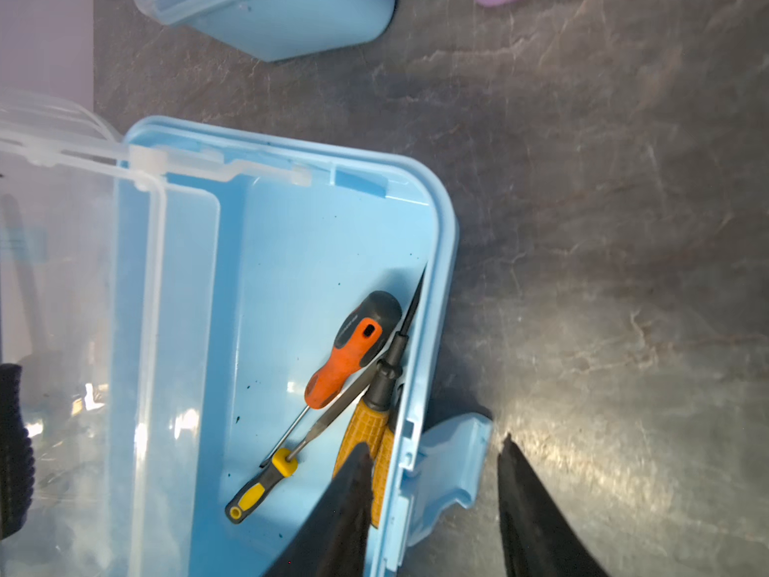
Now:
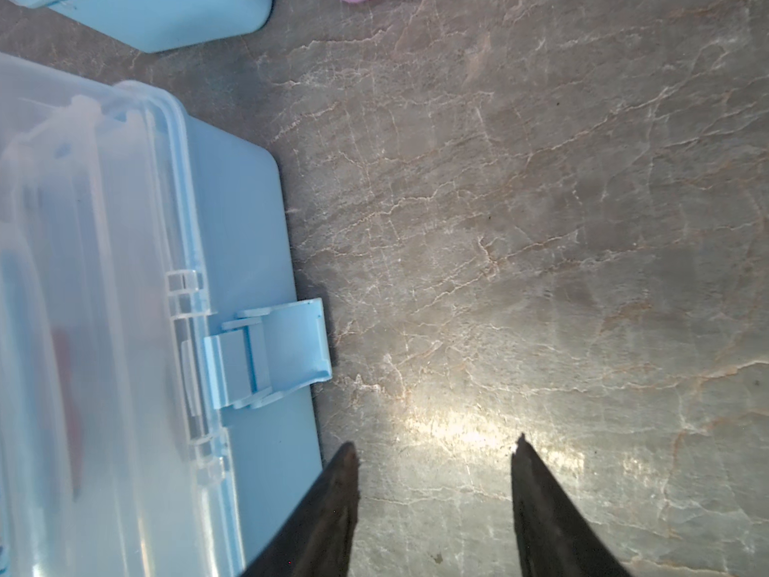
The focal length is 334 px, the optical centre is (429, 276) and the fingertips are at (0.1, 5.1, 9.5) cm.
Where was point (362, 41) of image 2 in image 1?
[498, 53]
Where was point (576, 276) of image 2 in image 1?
out of view
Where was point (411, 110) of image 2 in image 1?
[553, 140]
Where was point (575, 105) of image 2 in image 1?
out of view
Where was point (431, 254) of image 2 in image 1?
[562, 321]
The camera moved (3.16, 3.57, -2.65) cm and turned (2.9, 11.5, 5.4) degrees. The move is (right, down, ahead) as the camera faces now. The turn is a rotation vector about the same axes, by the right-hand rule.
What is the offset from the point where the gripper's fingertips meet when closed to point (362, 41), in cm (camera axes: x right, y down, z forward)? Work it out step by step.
In image 1: (498, 53)
Lens distortion: small
With the camera's turn undone = (498, 53) rotated by (-2.9, -11.5, -5.4) degrees = (410, 78)
Disparity in x = 410 − 362 = 48 px
Pixels from centre = 410 − 429 = -19 px
Depth = (focal length × move right − pixels from centre × move ahead) ÷ disparity = (334 × 3.16 − (-19) × (-2.65)) ÷ 48 = (1055.44 − 50.35) ÷ 48 = 1005.09 ÷ 48 = 20.9 cm
Right of the camera ≈ -4.2 cm
Down from the camera ≈ -13.6 cm
From the fingertips = (right, down, depth) − fingertips = (-4.2, -13.6, 20.9) − (0.1, 5.1, 9.5) = (-4.3, -18.7, 11.4) cm
Would closing now pinch that exact spot? no
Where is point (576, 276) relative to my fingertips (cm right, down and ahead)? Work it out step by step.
In image 1: out of view, so can't triangulate
Depth by eye ≈ 16.9 cm
Right of the camera = (x − centre x) × depth ÷ focal length = (576 − 429) × 16.9 ÷ 334 = 7.4 cm
Down from the camera = (y − centre y) × depth ÷ focal length = (276 − 276) × 16.9 ÷ 334 = 0.0 cm
From the fingertips = (right, down, depth) − fingertips = (7.4, 0.0, 16.9) − (0.1, 5.1, 9.5) = (7.3, -5.1, 7.4) cm
Would closing now pinch that exact spot? no
